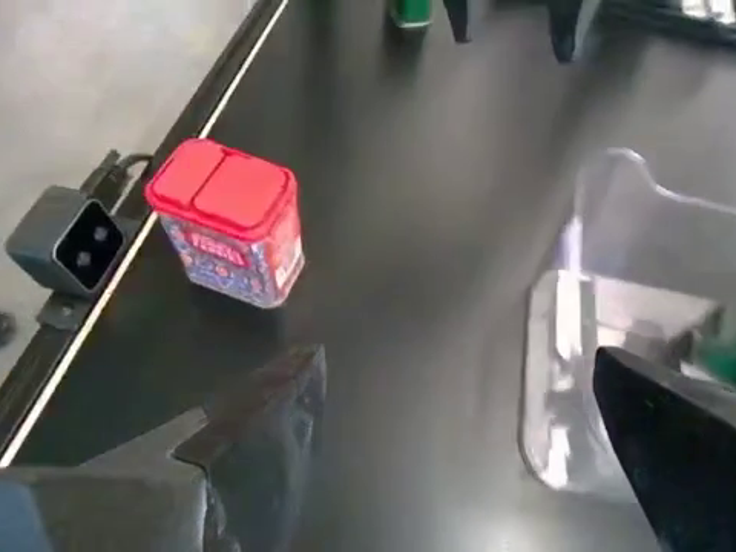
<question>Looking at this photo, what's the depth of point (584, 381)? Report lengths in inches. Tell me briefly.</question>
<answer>Looking through the camera, point (584, 381) is about 12.1 in away.</answer>
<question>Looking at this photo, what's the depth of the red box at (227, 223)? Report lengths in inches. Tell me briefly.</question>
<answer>Looking through the camera, the red box at (227, 223) is about 10.1 in away.</answer>
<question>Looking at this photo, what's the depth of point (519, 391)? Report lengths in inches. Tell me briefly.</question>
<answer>Looking through the camera, point (519, 391) is about 11.9 in away.</answer>
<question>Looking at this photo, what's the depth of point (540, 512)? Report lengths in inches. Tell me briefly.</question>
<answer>Looking through the camera, point (540, 512) is about 10.5 in away.</answer>
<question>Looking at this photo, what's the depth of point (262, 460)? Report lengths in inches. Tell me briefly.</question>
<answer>Looking through the camera, point (262, 460) is about 3.1 in away.</answer>
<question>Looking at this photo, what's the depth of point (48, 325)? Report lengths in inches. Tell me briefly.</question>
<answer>Looking through the camera, point (48, 325) is about 12.1 in away.</answer>
